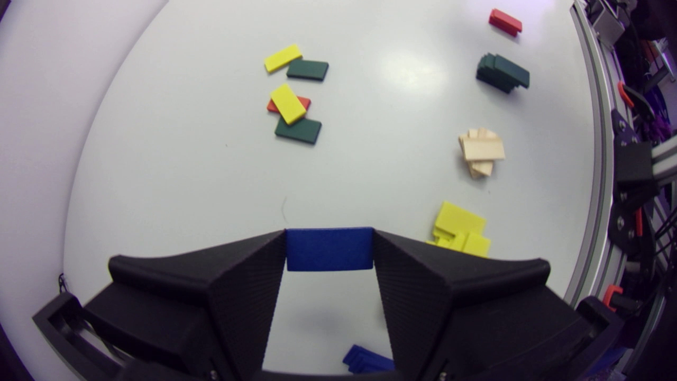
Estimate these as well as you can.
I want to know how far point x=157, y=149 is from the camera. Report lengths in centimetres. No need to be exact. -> Approximately 26 cm
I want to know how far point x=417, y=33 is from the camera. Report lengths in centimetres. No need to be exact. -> Approximately 22 cm
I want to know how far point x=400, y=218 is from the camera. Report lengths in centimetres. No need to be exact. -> Approximately 19 cm
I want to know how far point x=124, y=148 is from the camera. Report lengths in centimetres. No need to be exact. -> Approximately 29 cm
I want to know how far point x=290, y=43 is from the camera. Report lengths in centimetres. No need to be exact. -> Approximately 25 cm
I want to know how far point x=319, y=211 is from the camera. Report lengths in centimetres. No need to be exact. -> Approximately 20 cm
